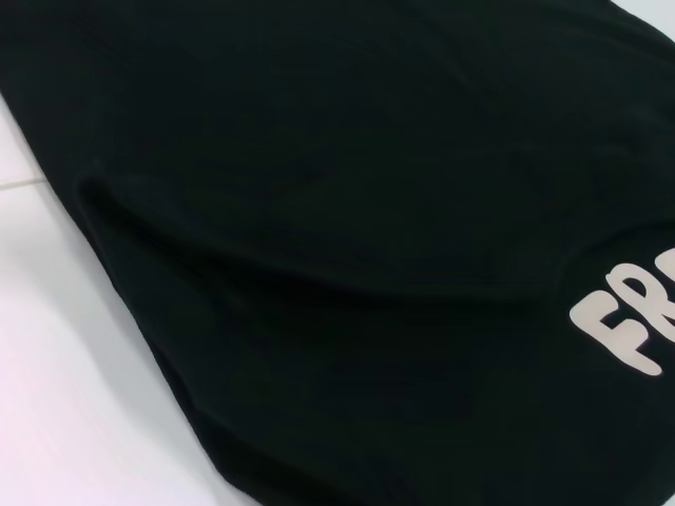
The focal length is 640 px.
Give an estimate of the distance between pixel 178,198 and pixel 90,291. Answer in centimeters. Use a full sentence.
Between pixel 178,198 and pixel 90,291, the distance is 6cm.

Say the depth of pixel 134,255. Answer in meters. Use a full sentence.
From the viewpoint of this photo, pixel 134,255 is 0.27m away.

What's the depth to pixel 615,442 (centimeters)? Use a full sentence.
Along the camera's viewing axis, pixel 615,442 is 26cm out.

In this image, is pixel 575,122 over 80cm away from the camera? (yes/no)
No.

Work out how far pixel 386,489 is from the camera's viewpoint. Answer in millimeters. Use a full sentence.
The range from the camera to pixel 386,489 is 225mm.

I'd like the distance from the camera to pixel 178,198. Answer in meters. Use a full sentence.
The distance between the lens and pixel 178,198 is 0.30m.

